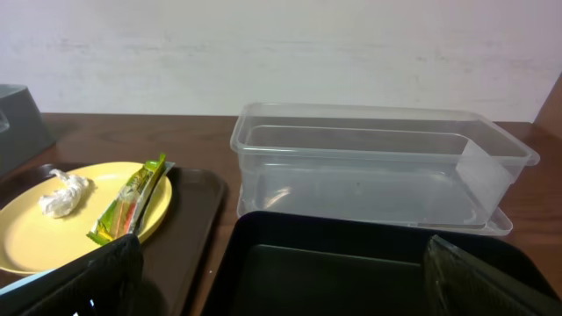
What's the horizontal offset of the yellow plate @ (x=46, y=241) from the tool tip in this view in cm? Left: 25.0 cm
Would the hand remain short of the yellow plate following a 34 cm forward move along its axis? No
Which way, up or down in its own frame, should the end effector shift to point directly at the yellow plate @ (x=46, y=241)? Down
